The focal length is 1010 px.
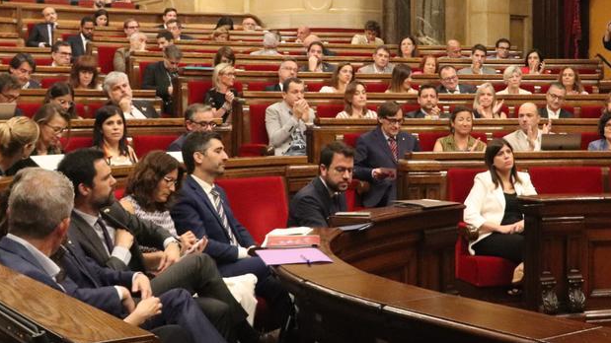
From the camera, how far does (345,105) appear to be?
23.1 feet

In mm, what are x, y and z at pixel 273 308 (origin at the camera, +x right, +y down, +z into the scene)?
(-119, 529, 3958)

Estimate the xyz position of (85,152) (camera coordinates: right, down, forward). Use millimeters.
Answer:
(-727, -66, 3452)

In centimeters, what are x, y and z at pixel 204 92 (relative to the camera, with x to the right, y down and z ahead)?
(-77, -62, 791)

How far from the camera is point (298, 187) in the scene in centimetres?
494

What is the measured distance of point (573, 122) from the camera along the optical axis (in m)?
7.02

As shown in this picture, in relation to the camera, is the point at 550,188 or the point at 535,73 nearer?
the point at 550,188

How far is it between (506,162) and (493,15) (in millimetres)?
8579

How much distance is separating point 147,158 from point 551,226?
72.6 inches

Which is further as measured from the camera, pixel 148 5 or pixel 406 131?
pixel 148 5

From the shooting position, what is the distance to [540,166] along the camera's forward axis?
547 centimetres

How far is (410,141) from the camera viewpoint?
6.15m

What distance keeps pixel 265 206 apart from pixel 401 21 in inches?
364

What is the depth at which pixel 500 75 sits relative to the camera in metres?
9.64

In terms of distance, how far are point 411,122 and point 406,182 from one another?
1.36 m

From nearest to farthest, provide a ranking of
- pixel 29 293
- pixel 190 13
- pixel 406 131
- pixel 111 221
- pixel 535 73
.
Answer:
pixel 29 293
pixel 111 221
pixel 406 131
pixel 535 73
pixel 190 13

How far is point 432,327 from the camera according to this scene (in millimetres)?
1990

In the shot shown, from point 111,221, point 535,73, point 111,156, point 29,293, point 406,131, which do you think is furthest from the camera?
point 535,73

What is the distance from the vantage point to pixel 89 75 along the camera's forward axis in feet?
23.0

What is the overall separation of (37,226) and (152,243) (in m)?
1.36

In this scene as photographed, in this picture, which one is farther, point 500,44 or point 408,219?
point 500,44

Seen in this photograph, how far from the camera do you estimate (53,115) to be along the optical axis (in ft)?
15.7

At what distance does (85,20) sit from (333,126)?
455 cm
